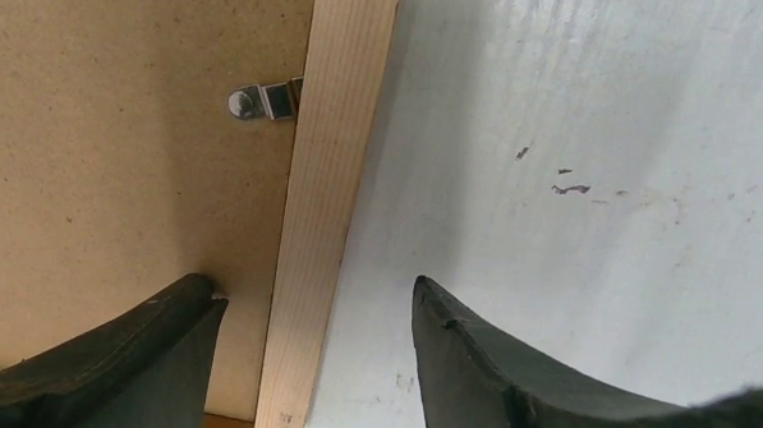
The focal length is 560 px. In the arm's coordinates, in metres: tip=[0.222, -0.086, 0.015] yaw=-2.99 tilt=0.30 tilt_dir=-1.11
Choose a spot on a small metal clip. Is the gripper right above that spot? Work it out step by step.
Small metal clip: at (258, 101)
Going straight down, the gripper lands at: (312, 278)
Gap right in the picture ≈ -0.012 m
Gap up in the picture ≈ 0.049 m
Picture right, in the arm's axes = (cos(yaw), sin(yaw)) = (cos(-2.99), sin(-2.99)) = (-0.989, -0.151)
Picture up, in the arm's axes = (-sin(yaw), cos(yaw)) = (0.151, -0.989)
Move = gap right * picture right + gap up * picture up = -0.012 * (-0.989, -0.151) + 0.049 * (0.151, -0.989) = (0.019, -0.047) m
New position = tip + move = (0.222, -0.086) + (0.019, -0.047) = (0.241, -0.133) m
Length of the move = sqrt(0.019^2 + (-0.047)^2) = 0.051 m
Lined up (within 0.02 m)? 0.051 >= 0.02, so no
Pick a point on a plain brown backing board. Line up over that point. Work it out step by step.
Plain brown backing board: at (32, 173)
Going straight down, the gripper lands at: (312, 278)
Gap right in the picture ≈ -0.074 m
Gap up in the picture ≈ 0.027 m
Picture right, in the arm's axes = (cos(yaw), sin(yaw)) = (cos(-2.99), sin(-2.99)) = (-0.989, -0.151)
Picture up, in the arm's axes = (-sin(yaw), cos(yaw)) = (0.151, -0.989)
Move = gap right * picture right + gap up * picture up = -0.074 * (-0.989, -0.151) + 0.027 * (0.151, -0.989) = (0.077, -0.016) m
New position = tip + move = (0.222, -0.086) + (0.077, -0.016) = (0.299, -0.102) m
Length of the move = sqrt(0.077^2 + (-0.016)^2) = 0.079 m
Lined up before moving (within 0.02 m)? 0.079 >= 0.02, so no
